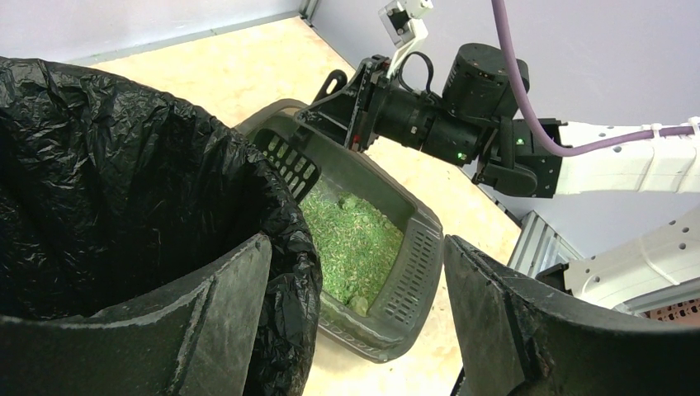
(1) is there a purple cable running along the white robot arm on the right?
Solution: Yes, a purple cable runs along that arm.
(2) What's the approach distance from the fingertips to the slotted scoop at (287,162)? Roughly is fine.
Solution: Approx. 11in.
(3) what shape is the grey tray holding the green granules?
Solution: rectangular with rounded corners
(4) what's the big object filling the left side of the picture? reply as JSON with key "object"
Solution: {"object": "black plastic bag"}
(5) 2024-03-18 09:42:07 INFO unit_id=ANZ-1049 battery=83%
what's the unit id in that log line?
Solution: ANZ-1049
